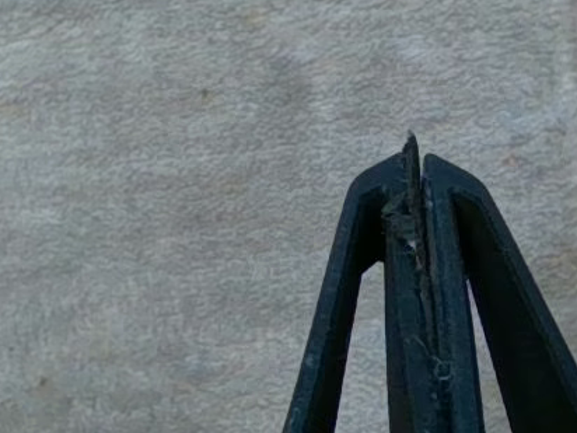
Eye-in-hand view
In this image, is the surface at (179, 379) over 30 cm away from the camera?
Yes

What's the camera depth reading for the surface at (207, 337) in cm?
55.9 cm

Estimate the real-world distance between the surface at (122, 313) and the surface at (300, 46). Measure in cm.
19.5 cm

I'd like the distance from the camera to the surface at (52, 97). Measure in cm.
55.0 cm

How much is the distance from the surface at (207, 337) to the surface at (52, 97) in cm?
17.2 cm

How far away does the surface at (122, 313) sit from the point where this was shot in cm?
56.4 cm

